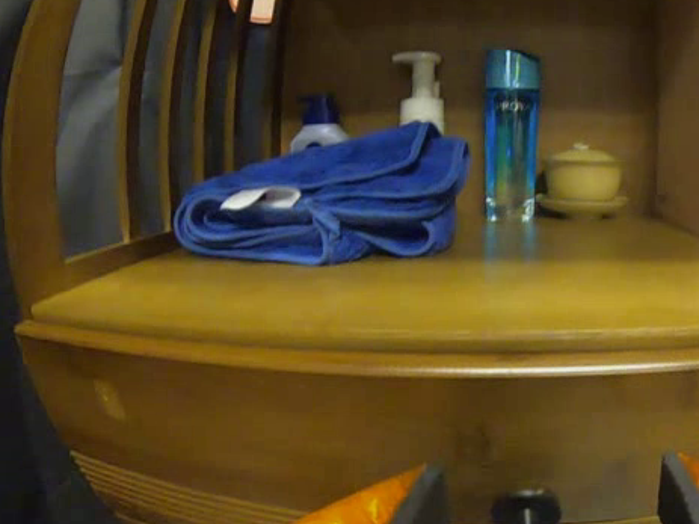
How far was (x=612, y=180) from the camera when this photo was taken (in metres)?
0.395

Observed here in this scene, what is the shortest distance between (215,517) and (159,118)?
1.040 feet

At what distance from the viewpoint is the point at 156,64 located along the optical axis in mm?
347

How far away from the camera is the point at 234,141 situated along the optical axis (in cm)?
47.3

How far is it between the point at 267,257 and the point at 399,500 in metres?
0.212

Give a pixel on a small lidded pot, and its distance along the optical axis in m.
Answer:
(583, 177), 0.397 m

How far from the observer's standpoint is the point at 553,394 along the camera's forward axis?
0.152 meters

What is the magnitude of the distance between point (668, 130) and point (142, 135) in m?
0.468

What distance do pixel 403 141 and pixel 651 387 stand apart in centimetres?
26.2

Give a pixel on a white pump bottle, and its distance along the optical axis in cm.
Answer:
(420, 89), 48.1 cm

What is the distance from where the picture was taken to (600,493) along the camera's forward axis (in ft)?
0.506

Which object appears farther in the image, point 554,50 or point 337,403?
point 554,50

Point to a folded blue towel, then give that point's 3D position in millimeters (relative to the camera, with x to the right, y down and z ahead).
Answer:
(326, 203), at (-15, -40, 297)

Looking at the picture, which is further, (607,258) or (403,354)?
(607,258)

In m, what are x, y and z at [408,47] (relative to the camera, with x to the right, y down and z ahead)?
(0.045, -0.269, 0.500)

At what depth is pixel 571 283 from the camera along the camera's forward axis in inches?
8.61

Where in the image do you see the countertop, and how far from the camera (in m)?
[515, 293], 0.213 m

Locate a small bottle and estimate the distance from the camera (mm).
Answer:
[317, 123], 507 mm

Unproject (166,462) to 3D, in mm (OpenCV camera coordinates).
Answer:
(-101, 106, 215)

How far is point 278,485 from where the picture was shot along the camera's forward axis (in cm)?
19.5

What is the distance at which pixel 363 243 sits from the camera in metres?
0.299

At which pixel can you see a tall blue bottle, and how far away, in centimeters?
(511,135), 43.6 centimeters

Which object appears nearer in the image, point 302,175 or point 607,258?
point 607,258
